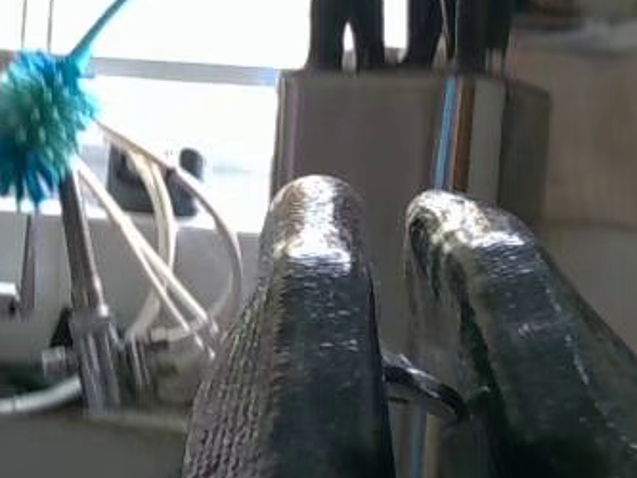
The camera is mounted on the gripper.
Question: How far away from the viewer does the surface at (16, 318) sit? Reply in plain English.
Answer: It's about 58 centimetres away.

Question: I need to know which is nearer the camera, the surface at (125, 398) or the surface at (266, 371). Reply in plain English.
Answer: That's the surface at (266, 371).

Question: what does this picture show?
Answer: it's a close view past two dark gripper fingers toward a grey container, with a bright blue bristly thing and pale hoses off to the left.

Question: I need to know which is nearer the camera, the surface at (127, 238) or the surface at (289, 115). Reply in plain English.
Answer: I'd say the surface at (289, 115).

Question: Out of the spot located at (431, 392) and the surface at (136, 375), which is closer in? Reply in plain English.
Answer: The spot located at (431, 392), it seems.

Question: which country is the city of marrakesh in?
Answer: morocco

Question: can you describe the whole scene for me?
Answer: two dark, shiny gripper fingers with ridged surfaces reach up from the bottom of the view. behind them is a blurry grey container with dark things sticking out of the top. on the left there's a fluffy blue-green brush head, some pale tubes or hoses and metal parts in front of a bright background.

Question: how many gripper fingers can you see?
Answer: there are two gripper fingers.

